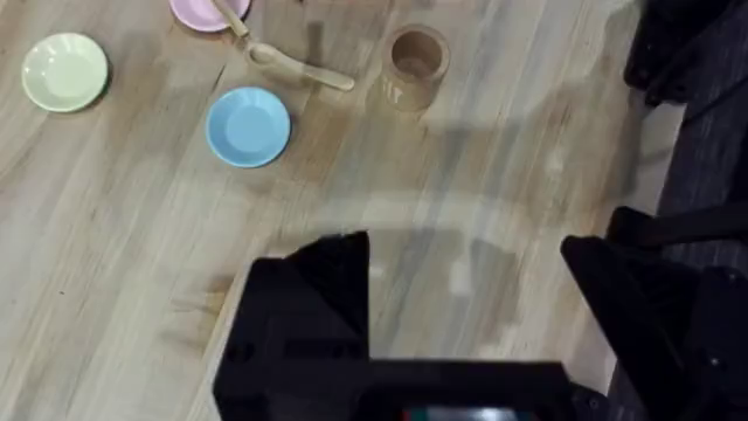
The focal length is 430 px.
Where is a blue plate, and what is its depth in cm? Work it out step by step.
Position in the image: (248, 126)
Edges: (206, 127), (290, 127)
Span in the image = 290 - 206 = 84 px
True span ≈ 7.9 cm
Distance from the camera = focal length * true span / span in the image = 430 * 7.9 / 84 = 40.4 cm
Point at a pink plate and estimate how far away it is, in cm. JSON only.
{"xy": [208, 23], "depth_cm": 41.7}
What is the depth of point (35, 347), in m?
0.380
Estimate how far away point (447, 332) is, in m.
0.393
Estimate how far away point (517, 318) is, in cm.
39.7
